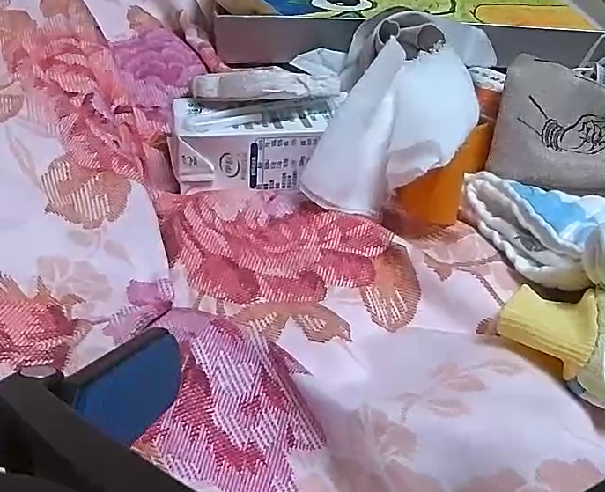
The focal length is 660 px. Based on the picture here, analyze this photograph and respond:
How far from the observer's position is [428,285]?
284mm

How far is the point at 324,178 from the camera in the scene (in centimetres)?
30.8

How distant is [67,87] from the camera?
1.088 ft

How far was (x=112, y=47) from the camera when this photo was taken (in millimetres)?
442

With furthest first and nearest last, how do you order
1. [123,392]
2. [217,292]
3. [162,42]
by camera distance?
[162,42] > [217,292] > [123,392]

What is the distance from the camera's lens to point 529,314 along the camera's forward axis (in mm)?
233

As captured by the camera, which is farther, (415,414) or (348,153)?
(348,153)

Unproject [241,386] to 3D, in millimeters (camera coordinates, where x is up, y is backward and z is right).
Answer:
(-50, -230, -22)

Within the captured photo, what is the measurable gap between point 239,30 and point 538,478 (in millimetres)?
355

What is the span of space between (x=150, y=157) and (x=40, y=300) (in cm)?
13.4

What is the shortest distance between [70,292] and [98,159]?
73 millimetres

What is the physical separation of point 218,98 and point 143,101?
88mm

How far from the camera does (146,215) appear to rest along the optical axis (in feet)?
0.94

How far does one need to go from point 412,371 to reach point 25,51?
25.1 centimetres

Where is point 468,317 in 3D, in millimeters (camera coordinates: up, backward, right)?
(-31, -271, 69)

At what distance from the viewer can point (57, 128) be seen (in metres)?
0.29

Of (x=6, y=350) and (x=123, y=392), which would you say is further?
(x=6, y=350)

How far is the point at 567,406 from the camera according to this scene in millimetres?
215

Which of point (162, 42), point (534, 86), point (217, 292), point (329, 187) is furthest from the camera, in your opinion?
point (162, 42)

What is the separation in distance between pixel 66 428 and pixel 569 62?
0.47 m

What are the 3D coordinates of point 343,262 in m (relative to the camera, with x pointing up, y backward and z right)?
(-0.007, -0.291, 0.018)

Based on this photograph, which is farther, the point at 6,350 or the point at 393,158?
the point at 393,158

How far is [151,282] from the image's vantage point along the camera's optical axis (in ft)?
0.87
